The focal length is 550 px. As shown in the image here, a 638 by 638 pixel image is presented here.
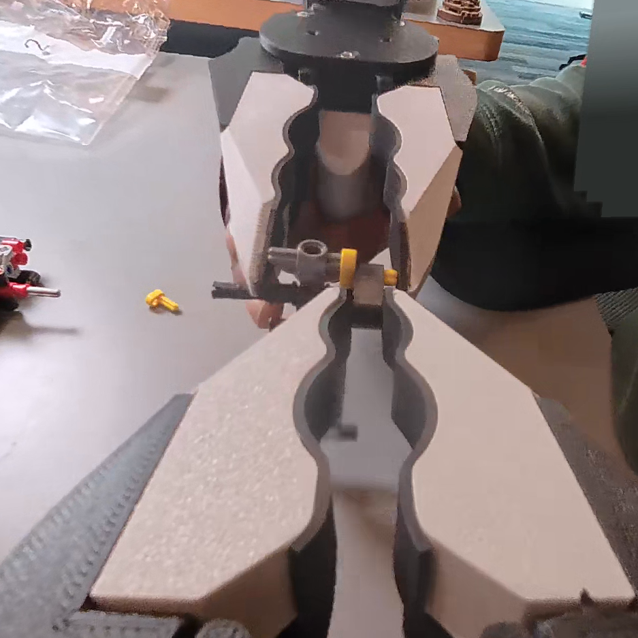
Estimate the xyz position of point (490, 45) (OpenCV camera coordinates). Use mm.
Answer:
(197, -308, 621)

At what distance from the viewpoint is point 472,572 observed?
0.211ft

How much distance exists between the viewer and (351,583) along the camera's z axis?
0.208m

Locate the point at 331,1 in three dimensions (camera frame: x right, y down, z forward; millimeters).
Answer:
(7, -137, 245)

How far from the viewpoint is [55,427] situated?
0.257m

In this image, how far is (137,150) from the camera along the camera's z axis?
0.471m

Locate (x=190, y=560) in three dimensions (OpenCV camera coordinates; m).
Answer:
(-0.016, 0.030, 0.069)

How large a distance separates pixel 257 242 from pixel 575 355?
237mm

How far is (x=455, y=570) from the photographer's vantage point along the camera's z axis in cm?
6.5

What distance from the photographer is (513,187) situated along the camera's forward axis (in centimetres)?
33.5

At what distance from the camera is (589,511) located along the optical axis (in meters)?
0.071

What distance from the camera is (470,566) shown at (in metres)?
0.065

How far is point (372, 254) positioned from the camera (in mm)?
256
